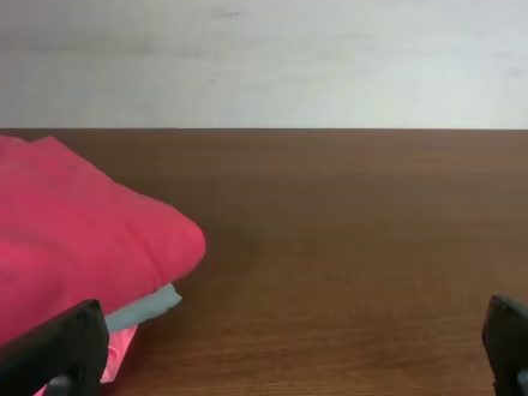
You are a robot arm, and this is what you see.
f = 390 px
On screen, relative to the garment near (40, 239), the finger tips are lower.
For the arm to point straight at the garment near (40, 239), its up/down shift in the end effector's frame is 4.7 centimeters down.
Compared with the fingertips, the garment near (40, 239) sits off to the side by 13.8 centimeters left.
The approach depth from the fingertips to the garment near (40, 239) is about 10.0 centimeters.
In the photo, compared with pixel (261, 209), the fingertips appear lower.
